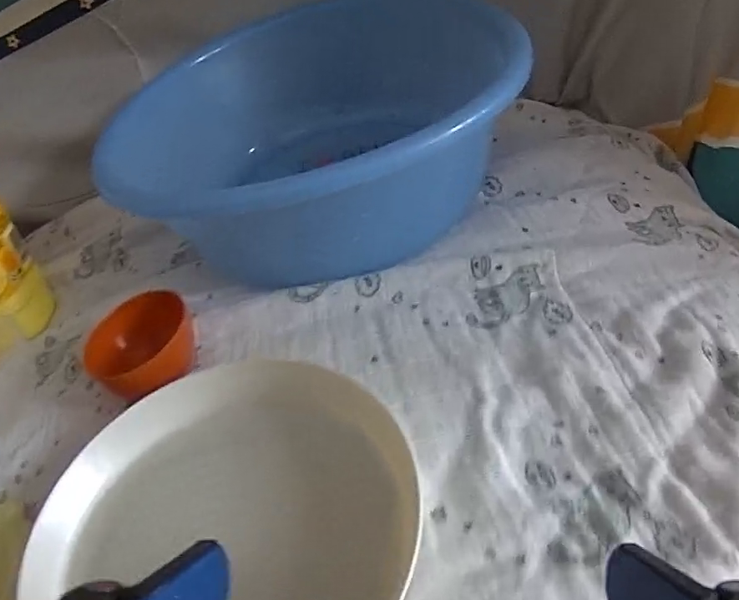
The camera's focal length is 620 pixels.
Estimate depth: the surface at (5, 171). In cm, please. No need to be exact.
Roughly 49 centimetres
Let me know the depth of the surface at (238, 561). In cm, please. No need to be exact.
Roughly 23 centimetres
From the camera, how far is the surface at (549, 352), in cm? No need to be exact.
Roughly 27 centimetres
From the camera, how far is the surface at (83, 532), in cm? No need to be exact.
Roughly 26 centimetres
How far back from the lens is the surface at (245, 529), in cm? No need to be exact.
Roughly 24 centimetres
Find the distance between the surface at (549, 352) and the surface at (647, 380). In cm, please. No need to be exact.
Roughly 5 centimetres
